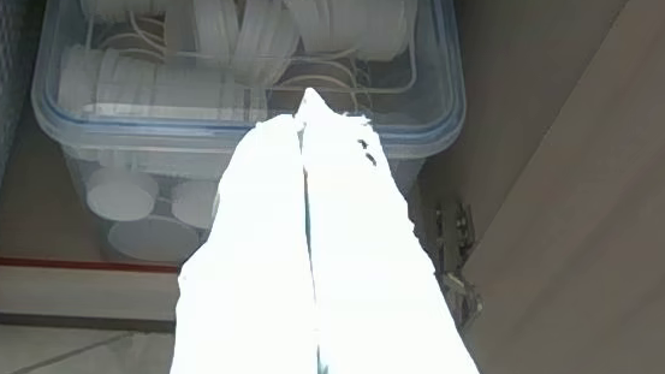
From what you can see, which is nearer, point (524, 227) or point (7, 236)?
point (524, 227)

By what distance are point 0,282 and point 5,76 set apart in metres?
0.19

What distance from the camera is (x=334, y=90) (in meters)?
0.62

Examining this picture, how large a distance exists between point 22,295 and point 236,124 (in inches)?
11.70

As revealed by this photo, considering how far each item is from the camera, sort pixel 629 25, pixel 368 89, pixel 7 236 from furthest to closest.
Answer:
pixel 7 236 > pixel 368 89 > pixel 629 25

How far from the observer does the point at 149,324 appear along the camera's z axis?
0.75m

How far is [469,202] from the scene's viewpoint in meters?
0.63

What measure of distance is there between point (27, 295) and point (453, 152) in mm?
400

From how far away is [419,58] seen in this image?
618 mm

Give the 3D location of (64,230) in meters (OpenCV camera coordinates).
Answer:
(-0.252, 0.041, 0.697)

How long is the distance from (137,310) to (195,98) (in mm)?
256

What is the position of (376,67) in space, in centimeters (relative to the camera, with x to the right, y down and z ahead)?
(3.4, -9.9, 65.2)

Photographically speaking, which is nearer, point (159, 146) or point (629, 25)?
point (629, 25)

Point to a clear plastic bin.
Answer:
(247, 102)

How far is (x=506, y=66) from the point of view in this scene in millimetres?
551

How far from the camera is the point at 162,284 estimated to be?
68.0 centimetres

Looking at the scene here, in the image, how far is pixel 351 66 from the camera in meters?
0.65

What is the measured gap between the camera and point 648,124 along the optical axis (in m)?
0.38
